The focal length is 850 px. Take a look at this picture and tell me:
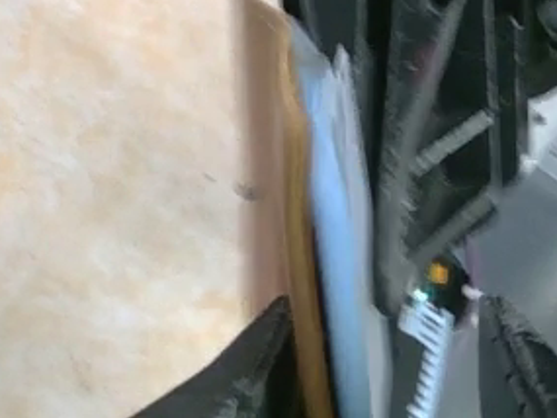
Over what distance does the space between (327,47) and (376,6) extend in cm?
1.8

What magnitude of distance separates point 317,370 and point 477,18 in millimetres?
138

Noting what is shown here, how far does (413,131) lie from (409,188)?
0.01m

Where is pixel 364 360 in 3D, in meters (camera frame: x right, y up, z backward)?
(0.014, -0.023, -0.129)

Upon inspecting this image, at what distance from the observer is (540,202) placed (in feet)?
2.89

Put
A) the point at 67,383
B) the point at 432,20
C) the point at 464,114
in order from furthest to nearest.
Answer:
the point at 67,383 > the point at 464,114 > the point at 432,20

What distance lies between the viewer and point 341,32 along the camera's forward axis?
216 mm

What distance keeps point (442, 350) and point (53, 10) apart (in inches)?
15.89

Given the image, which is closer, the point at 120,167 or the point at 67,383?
the point at 67,383

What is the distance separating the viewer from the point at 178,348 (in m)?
0.56

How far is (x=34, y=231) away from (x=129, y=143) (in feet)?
0.36

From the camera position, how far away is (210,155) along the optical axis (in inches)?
26.44

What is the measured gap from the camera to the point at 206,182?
0.65 metres

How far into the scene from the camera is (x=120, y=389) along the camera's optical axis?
0.53m

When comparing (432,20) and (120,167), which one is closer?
(432,20)

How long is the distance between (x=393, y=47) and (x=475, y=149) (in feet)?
0.15

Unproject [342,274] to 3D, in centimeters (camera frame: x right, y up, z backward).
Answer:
(1.0, -1.0, -12.7)

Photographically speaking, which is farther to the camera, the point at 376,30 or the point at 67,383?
the point at 67,383

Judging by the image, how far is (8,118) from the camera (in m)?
0.59

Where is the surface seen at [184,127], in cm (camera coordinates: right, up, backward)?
(-7.0, 6.3, -67.5)

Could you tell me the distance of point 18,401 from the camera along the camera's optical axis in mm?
492

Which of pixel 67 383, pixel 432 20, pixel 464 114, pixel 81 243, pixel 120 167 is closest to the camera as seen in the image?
pixel 432 20

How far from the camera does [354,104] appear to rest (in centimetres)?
20.5
